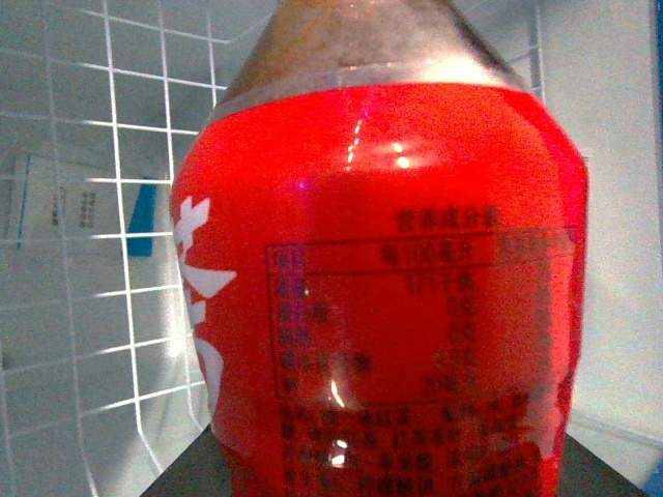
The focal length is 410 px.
[request] How far is the point at (460, 286) from me, looking through this camera? I need it in centimetres. Tell me briefly.
[reply] About 5.6 cm from the camera.
[request] Please report the distance between the lens and the point at (563, 435). I need it in centimetres. Tell me briefly.
[reply] 6.7 cm from the camera.
[request] Estimate depth: the point at (204, 445). I need it in centimetres. Tell me briefly.
[reply] Depth: 6.6 cm.
[request] Distance, the point at (204, 445) to the point at (460, 286)? I need it in centimetres. Tell me briefly.
[reply] roughly 4.7 cm
[request] Distance of the point at (196, 476) from camera < 2 cm?
[reply] no
[request] What's the straight distance from the point at (416, 228) over to the point at (196, 476)? I need it in centimetres. Tell me briefly.
[reply] About 4.8 cm, straight-line.
[request] How far apart are the point at (563, 435) and the point at (410, 256) in real space, point to point? I need it in centimetres. Tell me briefly.
[reply] It comes to 4.2 cm.
[request] distance camera the point at (452, 279)
I need it in centimetres. Tell me briefly.
[reply] It's roughly 5.6 cm from the lens.
